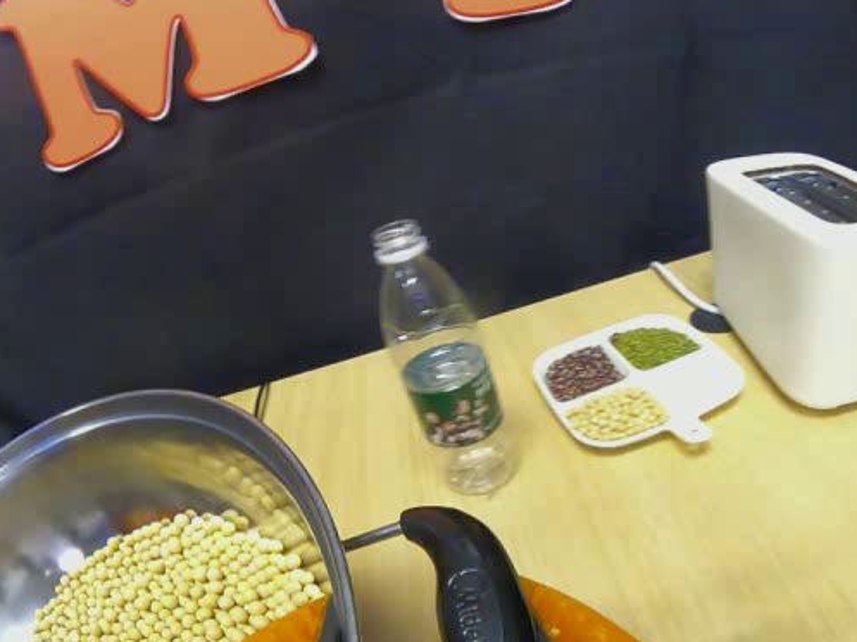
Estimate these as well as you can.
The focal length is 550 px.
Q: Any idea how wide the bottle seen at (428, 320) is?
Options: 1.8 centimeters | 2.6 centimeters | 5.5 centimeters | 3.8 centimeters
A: 5.5 centimeters
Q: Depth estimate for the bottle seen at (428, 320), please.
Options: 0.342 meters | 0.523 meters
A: 0.342 meters
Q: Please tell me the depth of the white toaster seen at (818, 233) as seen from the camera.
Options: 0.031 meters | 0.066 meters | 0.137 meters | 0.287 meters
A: 0.287 meters
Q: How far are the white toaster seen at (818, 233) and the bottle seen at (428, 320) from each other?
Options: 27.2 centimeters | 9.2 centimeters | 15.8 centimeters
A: 27.2 centimeters
